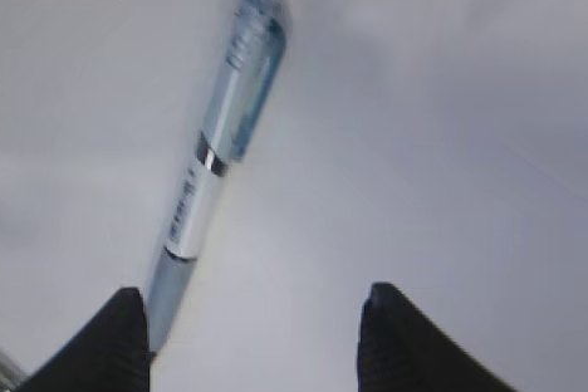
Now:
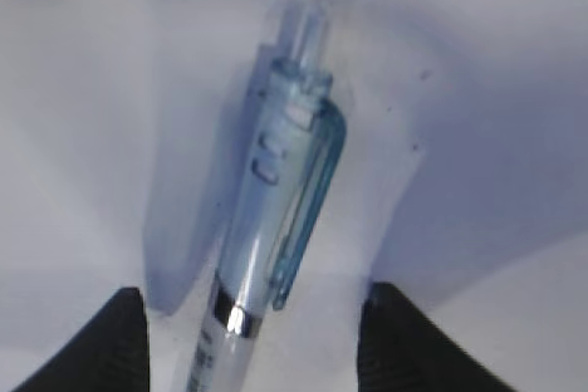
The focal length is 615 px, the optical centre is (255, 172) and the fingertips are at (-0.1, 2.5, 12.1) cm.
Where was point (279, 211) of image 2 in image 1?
[242, 90]
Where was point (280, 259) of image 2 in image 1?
[241, 130]
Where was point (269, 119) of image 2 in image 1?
[239, 29]
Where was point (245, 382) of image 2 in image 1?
[218, 208]
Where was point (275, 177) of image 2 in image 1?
[241, 66]
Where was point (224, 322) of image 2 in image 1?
[202, 161]
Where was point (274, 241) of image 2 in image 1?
[237, 113]
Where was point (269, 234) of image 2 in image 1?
[234, 105]
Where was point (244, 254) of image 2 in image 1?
[217, 114]
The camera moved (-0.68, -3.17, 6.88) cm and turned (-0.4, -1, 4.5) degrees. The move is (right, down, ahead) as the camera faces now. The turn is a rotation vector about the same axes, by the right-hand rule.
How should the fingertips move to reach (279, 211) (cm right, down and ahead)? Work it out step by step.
In image 1: (242, 90)
Lens distortion: small
Without the rotation = (242, 90) rotated by (0.4, 1, -4.5) degrees = (246, 87)
Shift in y = 87 − 211 = -124 px
Pixels from centre = 87 − 172 = -85 px
Depth = (focal length × move down − pixels from centre × move ahead) / shift = (615 × (-3.17) − (-85) × 6.88) / (-124) = (-1949.55 − (-584.8)) / (-124) = -1364.75 / (-124) = 11.0 cm
Right of the camera = (x − centre x) × depth / focal length = (279 − 255) × 11.0 / 615 = 0.4 cm
Down from the camera = (y − centre y) × depth / focal length = (211 − 172) × 11.0 / 615 = 0.7 cm
From the fingertips = (right, down, depth) − fingertips = (0.4, 0.7, 11.0) − (-0.1, 2.5, 12.1) = (0.5, -1.8, -1.1) cm
Would the fingertips close on that exact spot? no
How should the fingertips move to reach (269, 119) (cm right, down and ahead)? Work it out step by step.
In image 1: (239, 29)
Lens distortion: small
Without the rotation = (239, 29) rotated by (0.4, 1, -4.5) degrees = (238, 26)
Shift in y = 26 − 119 = -93 px
Pixels from centre = 26 − 172 = -146 px
Depth = (focal length × move down − pixels from centre × move ahead) / shift = (615 × (-3.17) − (-146) × 6.88) / (-93) = (-1949.55 − (-1004.48)) / (-93) = -945.07 / (-93) = 10.2 cm
Right of the camera = (x − centre x) × depth / focal length = (269 − 255) × 10.2 / 615 = 0.2 cm
Down from the camera = (y − centre y) × depth / focal length = (119 − 172) × 10.2 / 615 = -0.9 cm
From the fingertips = (right, down, depth) − fingertips = (0.2, -0.9, 10.2) − (-0.1, 2.5, 12.1) = (0.3, -3.4, -1.9) cm
Would the fingertips close on that exact spot? no
